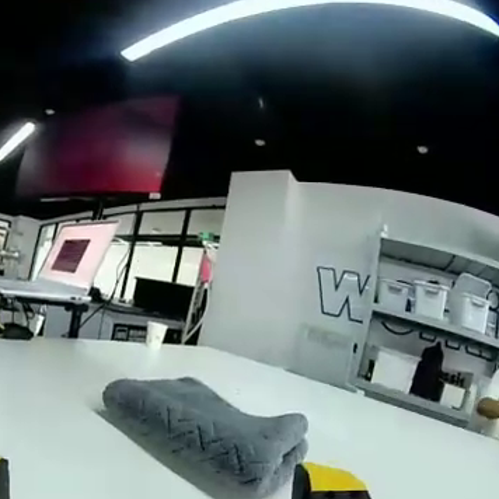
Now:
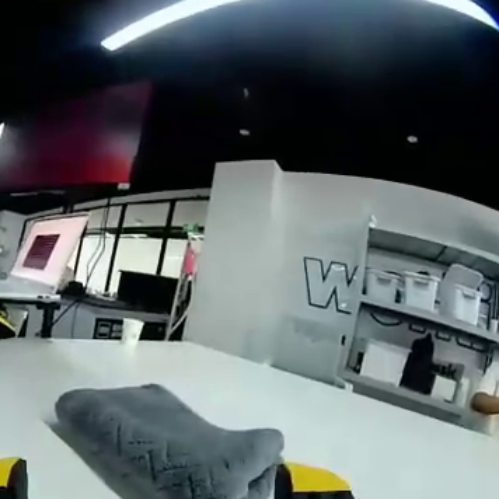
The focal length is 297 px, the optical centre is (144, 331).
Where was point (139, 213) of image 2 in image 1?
[156, 221]
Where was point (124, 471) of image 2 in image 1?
[173, 447]
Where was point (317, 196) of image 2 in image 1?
[330, 206]
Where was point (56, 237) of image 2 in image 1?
[87, 242]
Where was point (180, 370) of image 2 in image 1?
[206, 369]
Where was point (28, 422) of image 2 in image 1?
[75, 409]
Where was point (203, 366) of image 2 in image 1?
[224, 368]
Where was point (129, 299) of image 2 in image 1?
[145, 305]
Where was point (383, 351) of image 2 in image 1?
[394, 359]
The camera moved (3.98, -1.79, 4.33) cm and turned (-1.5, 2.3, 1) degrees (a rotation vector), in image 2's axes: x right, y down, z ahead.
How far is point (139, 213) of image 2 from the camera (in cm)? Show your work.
Match in image 1: (156, 221)
Lens distortion: too large to triangulate
Estimated depth ≈ 449.0 cm
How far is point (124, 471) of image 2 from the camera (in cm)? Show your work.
Match in image 1: (173, 447)
Lens distortion: too large to triangulate
Estimated depth ≈ 25.8 cm
